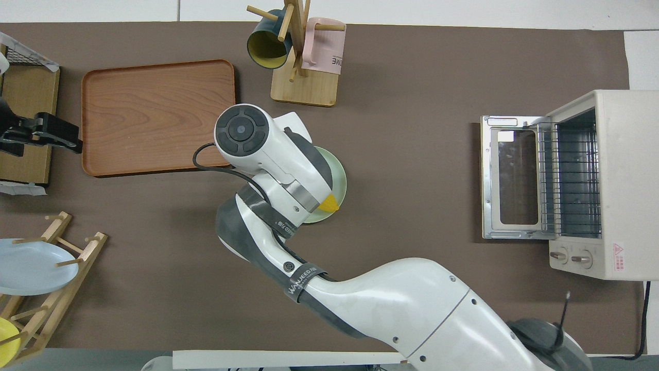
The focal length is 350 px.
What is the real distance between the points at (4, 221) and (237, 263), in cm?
56.5
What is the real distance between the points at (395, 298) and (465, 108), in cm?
64.2
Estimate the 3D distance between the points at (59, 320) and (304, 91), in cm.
78.3
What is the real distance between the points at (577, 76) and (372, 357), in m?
0.849
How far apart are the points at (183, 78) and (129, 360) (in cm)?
136.2
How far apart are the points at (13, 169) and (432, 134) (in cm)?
101.0
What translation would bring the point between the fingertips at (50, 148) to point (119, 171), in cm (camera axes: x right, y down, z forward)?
-6.9, 2.5, 29.5
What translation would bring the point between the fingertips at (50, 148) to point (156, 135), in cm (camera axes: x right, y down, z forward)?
1.6, -6.2, 30.1
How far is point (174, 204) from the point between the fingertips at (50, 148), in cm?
31.6
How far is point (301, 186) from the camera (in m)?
0.459
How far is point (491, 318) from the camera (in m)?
0.366
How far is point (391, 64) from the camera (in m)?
0.881
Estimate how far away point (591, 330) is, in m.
0.818
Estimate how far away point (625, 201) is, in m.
0.653
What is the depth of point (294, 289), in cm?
42.6
